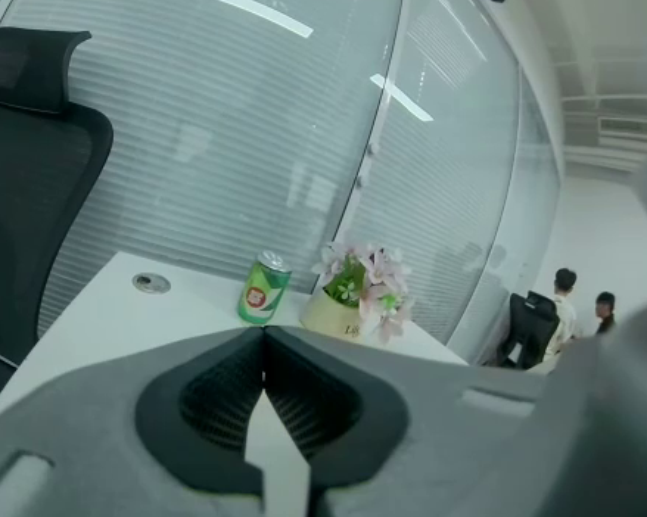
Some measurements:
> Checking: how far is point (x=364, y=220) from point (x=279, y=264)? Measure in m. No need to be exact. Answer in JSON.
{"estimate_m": 0.40}
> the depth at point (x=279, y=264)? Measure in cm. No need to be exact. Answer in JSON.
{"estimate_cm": 34}
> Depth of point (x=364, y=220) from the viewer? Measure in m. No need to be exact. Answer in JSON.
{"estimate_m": 0.67}
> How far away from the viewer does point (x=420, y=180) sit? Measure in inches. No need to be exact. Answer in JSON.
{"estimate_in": 29}
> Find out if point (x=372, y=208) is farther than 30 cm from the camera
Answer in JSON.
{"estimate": true}
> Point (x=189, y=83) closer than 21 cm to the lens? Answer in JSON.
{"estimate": false}
